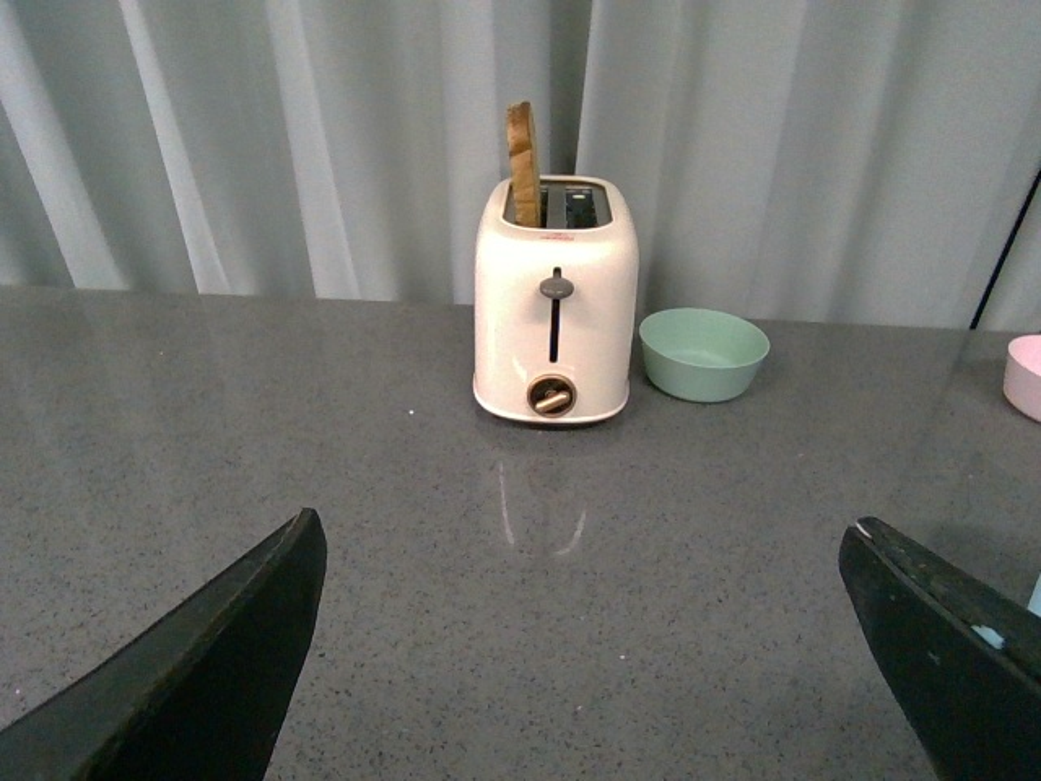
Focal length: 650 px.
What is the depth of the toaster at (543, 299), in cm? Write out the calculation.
True span ≈ 12.2 cm
Endpoints: (475, 299), (634, 301)
Span in pixels = √((634 − 475)² + (301 − 299)²) = 159 px
Depth = focal length × true span ÷ span in pixels = 650 × 12.2 ÷ 159 = 49.9 cm
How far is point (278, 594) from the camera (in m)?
0.08
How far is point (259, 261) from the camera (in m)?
0.77
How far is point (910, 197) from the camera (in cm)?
67.3
